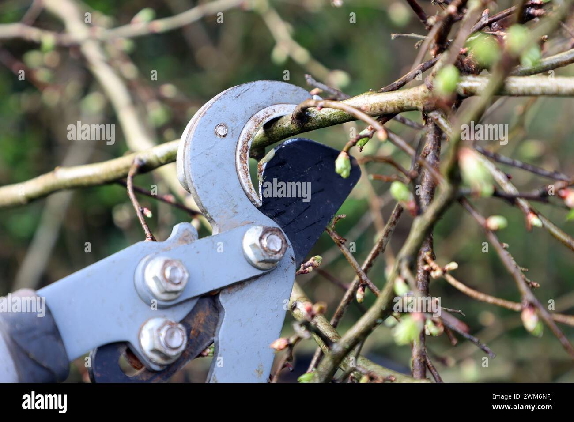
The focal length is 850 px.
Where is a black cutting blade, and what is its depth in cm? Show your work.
Pixel: (315, 185)
Opposite edges: (298, 264), (307, 139)
Apparent size = √((307 − 298)² + (264 − 139)²) = 125 px
Physical size ≈ 5.3 cm
Depth = focal length × physical size / apparent size = 850 × 5.3 / 125 = 36.0 cm
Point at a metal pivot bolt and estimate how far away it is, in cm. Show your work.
Pixel: (162, 340)
Opposite edges: (142, 326), (181, 353)
Apparent size = √((181 − 142)² + (353 − 326)²) = 47 px
Physical size ≈ 1.8 cm
Depth = focal length × physical size / apparent size = 850 × 1.8 / 47 = 32.6 cm
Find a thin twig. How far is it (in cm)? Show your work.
Pixel: (135, 200)
Opposite edges: (134, 159), (146, 240)
Apparent size = √((146 − 134)² + (240 − 159)²) = 82 px
Physical size ≈ 3.6 cm
Depth = focal length × physical size / apparent size = 850 × 3.6 / 82 = 37.3 cm
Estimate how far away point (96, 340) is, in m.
0.316
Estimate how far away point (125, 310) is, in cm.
32.1
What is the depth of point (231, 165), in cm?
34.6
